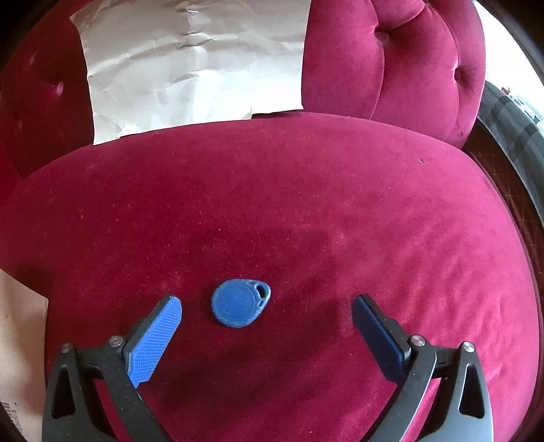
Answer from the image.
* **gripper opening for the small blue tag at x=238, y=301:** 30 millimeters
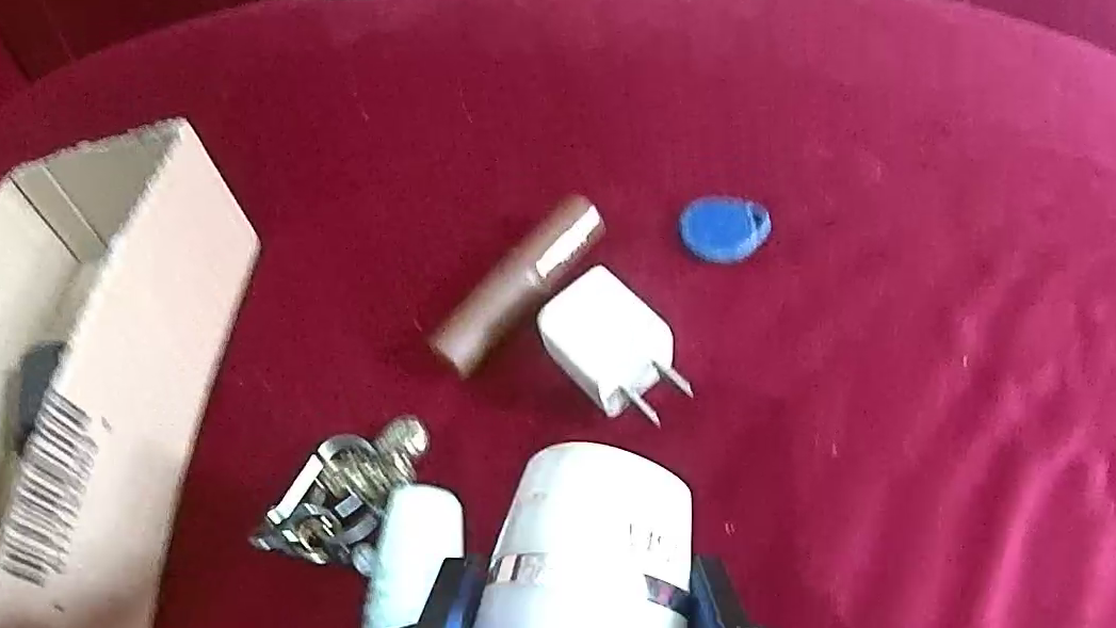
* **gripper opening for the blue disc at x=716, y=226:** 33 millimeters
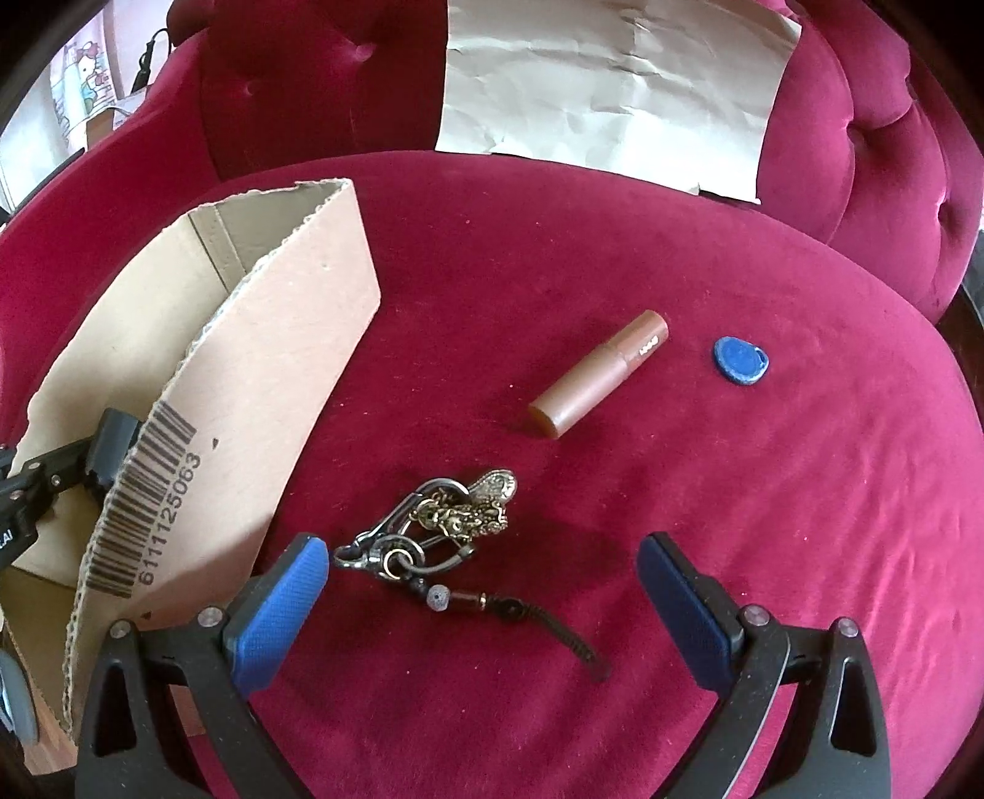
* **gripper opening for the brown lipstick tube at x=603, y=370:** 16 millimeters
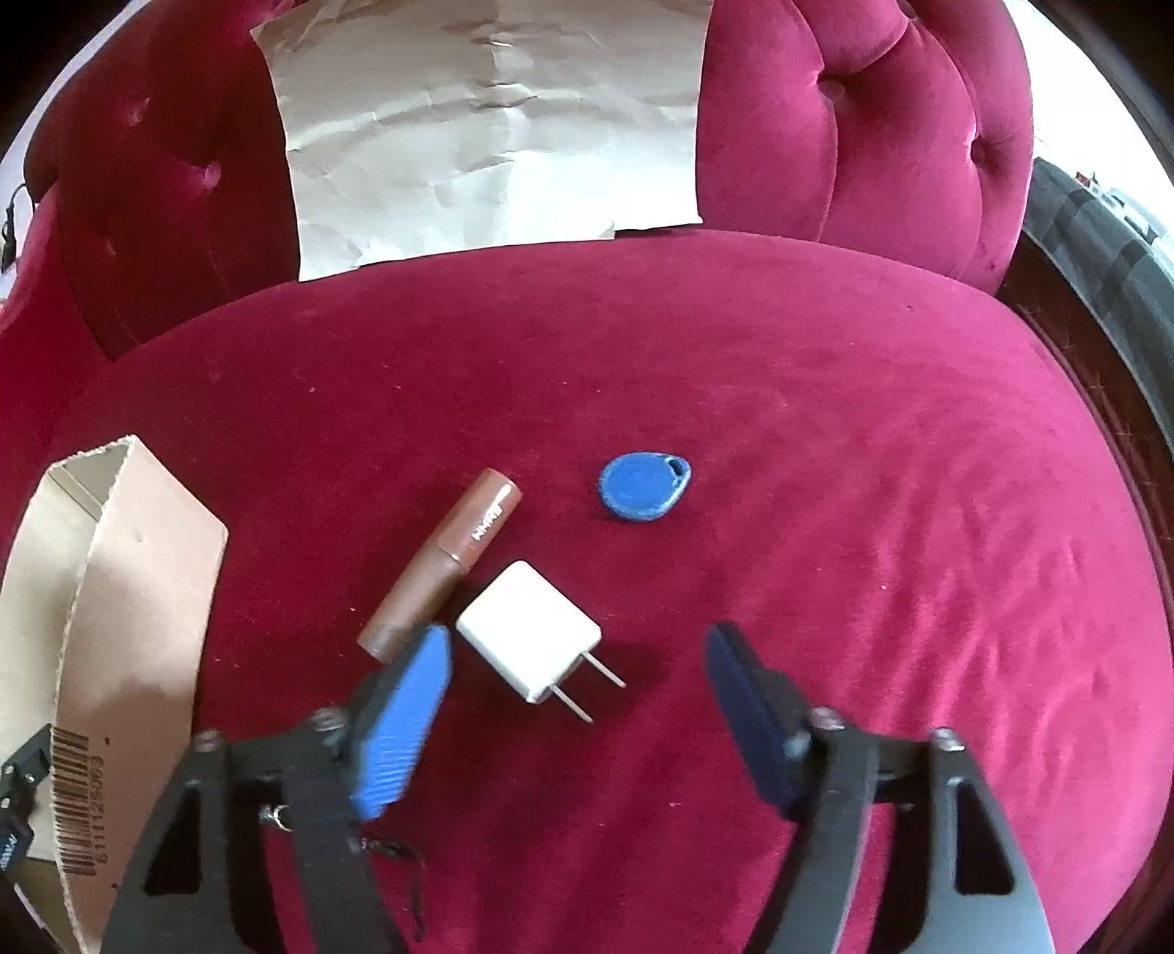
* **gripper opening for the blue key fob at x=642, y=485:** 31 millimeters
